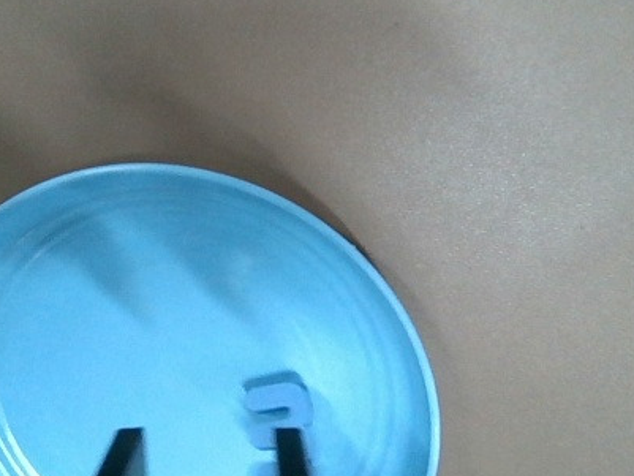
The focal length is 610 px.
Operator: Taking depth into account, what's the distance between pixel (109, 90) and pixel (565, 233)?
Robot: 16.7 centimeters
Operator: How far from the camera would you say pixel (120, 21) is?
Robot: 20.4 centimeters
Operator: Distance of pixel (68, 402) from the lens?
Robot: 24.0 centimeters
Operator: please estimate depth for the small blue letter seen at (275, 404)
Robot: 23.5 centimeters
